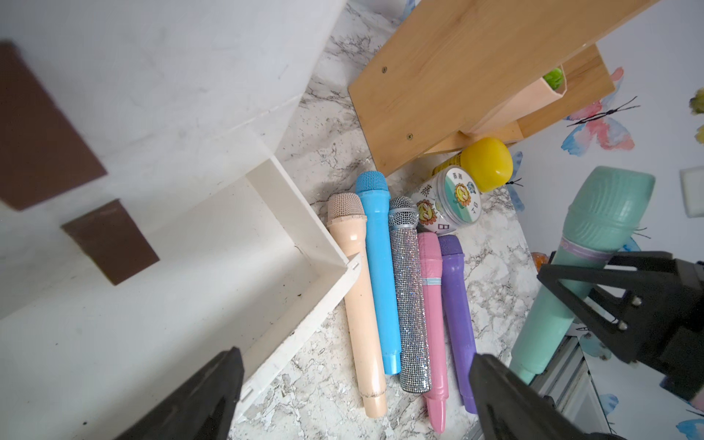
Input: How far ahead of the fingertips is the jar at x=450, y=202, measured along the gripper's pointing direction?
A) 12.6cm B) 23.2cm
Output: B
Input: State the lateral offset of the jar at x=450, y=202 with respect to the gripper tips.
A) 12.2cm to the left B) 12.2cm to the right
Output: B
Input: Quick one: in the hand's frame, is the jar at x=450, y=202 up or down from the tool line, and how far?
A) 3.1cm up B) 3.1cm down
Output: B
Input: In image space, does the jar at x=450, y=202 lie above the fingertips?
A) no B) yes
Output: B
